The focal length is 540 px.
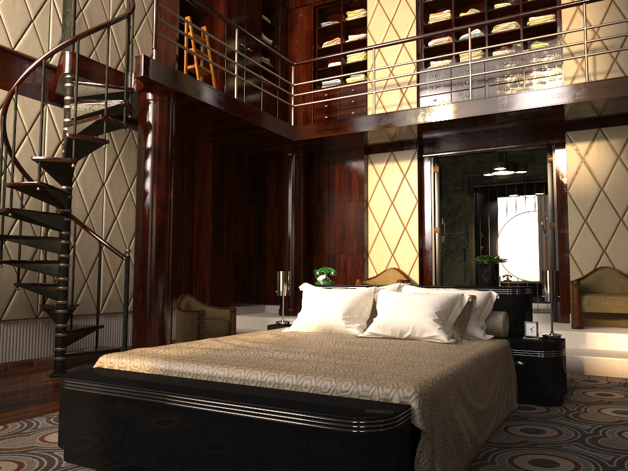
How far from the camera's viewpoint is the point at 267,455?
5.30 feet

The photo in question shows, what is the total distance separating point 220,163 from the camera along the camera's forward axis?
240 inches

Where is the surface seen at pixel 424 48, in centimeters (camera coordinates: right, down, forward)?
(126, -214, 622)

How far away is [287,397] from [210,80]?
192 inches

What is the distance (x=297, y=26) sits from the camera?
6985 millimetres

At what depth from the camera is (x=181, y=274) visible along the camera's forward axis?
19.1 feet

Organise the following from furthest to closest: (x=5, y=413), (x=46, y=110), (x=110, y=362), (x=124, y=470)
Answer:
(x=46, y=110) → (x=5, y=413) → (x=110, y=362) → (x=124, y=470)

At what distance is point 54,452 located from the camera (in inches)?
86.0

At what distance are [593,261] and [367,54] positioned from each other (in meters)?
3.37

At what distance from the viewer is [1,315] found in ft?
13.5

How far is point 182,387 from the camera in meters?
1.91

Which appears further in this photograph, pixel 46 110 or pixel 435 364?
pixel 46 110

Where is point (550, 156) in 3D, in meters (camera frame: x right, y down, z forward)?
(2.40, -0.80, 5.52)

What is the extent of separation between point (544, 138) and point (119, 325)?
457 centimetres

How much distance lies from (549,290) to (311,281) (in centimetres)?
362

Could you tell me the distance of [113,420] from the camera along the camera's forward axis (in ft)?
6.34

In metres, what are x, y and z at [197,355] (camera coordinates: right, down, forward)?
(-0.50, 0.51, 2.33)

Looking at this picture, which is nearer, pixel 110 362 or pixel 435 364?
pixel 435 364

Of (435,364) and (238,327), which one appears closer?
(435,364)

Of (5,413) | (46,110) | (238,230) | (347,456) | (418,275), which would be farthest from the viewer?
(238,230)

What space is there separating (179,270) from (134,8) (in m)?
2.66

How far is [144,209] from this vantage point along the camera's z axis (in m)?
4.30

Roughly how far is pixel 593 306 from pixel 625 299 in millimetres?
245
